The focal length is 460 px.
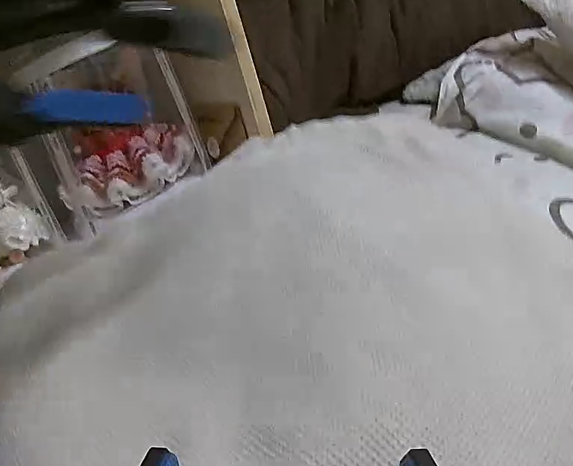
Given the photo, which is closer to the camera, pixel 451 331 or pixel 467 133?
pixel 451 331

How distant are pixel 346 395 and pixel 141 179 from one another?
1.296 feet

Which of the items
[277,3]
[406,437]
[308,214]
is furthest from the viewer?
[277,3]

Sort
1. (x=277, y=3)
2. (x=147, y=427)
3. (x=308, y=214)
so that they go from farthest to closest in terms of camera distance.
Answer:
(x=277, y=3)
(x=308, y=214)
(x=147, y=427)

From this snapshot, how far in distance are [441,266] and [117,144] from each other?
410 millimetres

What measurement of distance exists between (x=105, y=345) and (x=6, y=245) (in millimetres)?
294

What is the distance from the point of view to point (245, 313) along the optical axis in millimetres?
167

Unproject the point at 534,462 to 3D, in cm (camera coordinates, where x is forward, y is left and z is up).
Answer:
(10.5, -7.1, -6.1)

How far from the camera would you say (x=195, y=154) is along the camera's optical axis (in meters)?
0.50

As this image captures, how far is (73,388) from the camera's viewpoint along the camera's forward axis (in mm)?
158

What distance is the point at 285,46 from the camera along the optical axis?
1.567ft

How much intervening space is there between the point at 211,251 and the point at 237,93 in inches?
11.63

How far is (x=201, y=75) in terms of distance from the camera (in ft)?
1.55

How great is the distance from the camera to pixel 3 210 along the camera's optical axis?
0.40 metres

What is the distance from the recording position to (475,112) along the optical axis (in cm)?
56.9

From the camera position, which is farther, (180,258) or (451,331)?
(180,258)

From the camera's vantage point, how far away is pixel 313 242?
0.18 metres

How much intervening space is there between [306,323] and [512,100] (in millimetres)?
514

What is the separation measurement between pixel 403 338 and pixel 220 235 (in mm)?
98

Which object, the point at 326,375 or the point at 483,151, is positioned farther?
the point at 483,151

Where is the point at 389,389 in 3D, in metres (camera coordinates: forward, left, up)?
(0.129, -0.031, -0.046)

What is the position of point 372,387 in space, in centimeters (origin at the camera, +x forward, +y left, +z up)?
(13.1, -2.6, -4.5)

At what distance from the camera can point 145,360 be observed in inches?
6.37
